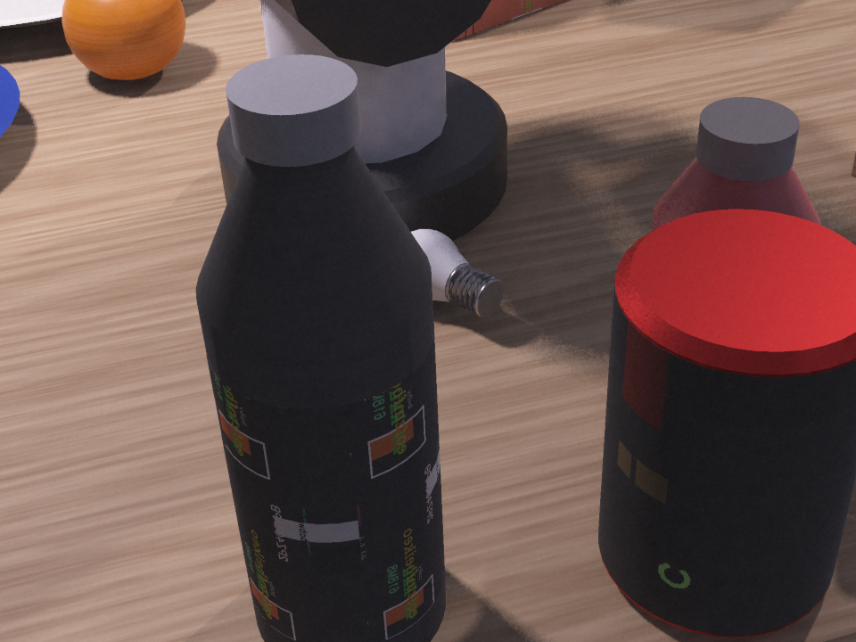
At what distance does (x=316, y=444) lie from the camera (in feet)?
1.028

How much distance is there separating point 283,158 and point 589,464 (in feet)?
0.662

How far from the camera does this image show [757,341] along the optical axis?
0.316 metres

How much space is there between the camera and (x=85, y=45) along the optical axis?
0.659 meters

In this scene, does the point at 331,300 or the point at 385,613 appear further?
the point at 385,613

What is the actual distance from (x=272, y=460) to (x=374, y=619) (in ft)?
0.217

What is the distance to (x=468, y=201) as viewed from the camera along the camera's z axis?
543 mm

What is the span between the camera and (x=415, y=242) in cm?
31.9

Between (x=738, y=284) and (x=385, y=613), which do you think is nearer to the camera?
(x=738, y=284)

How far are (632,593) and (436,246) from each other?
0.174m

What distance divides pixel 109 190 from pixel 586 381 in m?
0.260

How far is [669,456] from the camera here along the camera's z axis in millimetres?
341

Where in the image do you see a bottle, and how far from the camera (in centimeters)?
[324,369], 29.9 centimeters

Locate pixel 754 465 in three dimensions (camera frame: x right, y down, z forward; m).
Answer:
(0.086, 0.038, 0.331)

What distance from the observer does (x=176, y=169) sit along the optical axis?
612 millimetres

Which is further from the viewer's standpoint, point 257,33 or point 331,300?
point 257,33

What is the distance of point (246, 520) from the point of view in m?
0.347

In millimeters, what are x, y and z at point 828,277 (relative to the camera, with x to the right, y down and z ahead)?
(107, -12, 336)
